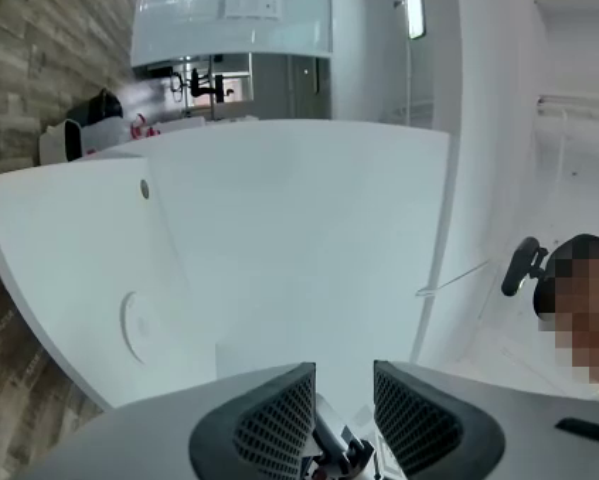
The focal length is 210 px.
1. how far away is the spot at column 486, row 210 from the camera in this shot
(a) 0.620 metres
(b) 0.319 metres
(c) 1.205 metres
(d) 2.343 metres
(c) 1.205 metres
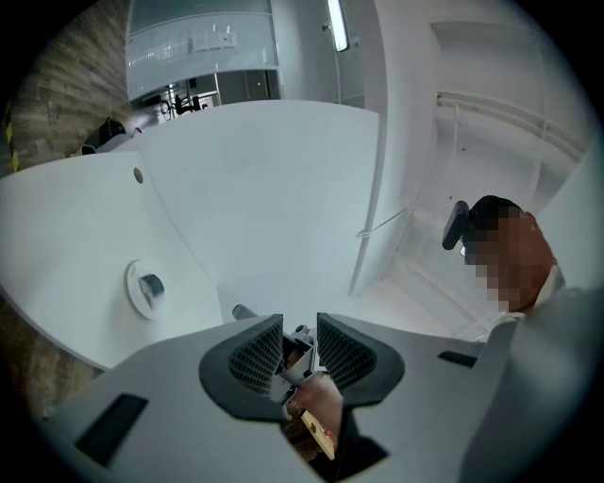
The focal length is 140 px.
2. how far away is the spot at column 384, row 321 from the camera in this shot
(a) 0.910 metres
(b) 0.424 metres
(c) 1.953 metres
(c) 1.953 metres
